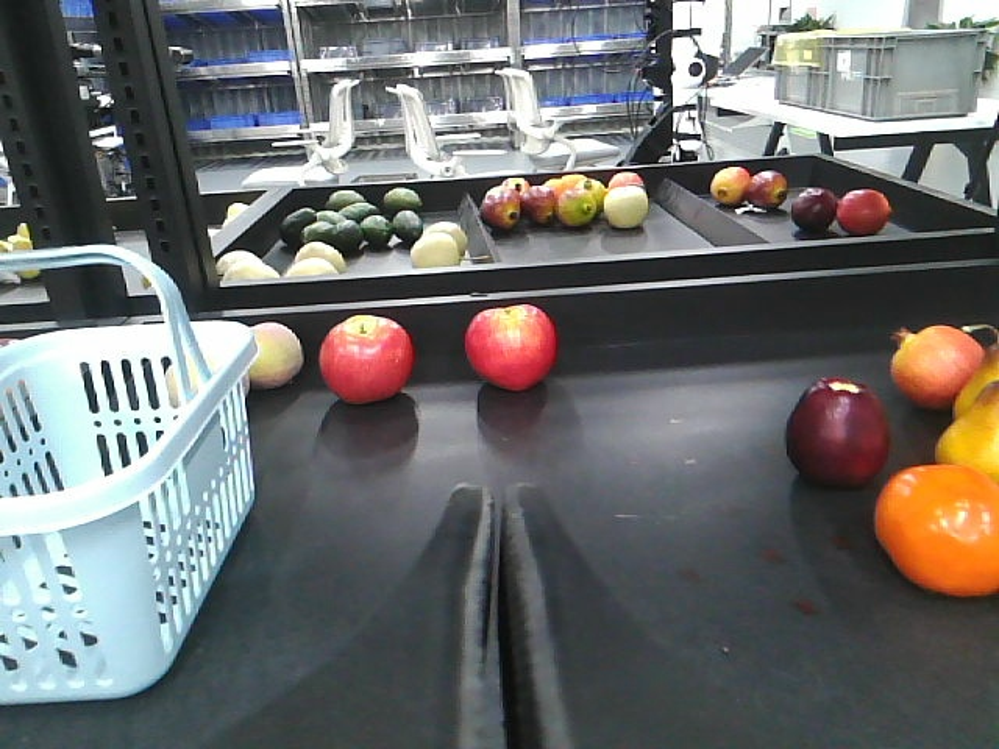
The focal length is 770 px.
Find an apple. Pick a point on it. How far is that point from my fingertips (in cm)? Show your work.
Where the fingertips would meet: pixel (496, 544), depth ≈ 12.0 cm
Apple: pixel (366, 351), depth ≈ 78.0 cm
Ahead = object depth - fingertip depth = 78.0 - 12.0 = 66.0 cm
Right of the fingertips ≈ -13.2 cm
Down from the fingertips ≈ -3.1 cm
Distance = sqrt(ahead^2 + right^2 + down^2) = sqrt(66.0^2 + (-13.2)^2 + (-3.1)^2) = 67.4 cm
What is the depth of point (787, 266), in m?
1.02
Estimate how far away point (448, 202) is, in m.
1.65
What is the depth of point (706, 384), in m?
0.81
